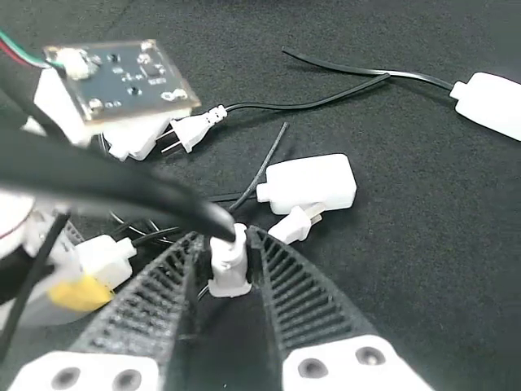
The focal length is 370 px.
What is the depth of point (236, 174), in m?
0.242
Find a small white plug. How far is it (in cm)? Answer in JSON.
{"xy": [294, 227], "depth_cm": 20.5}
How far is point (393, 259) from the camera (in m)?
0.206
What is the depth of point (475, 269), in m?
0.200
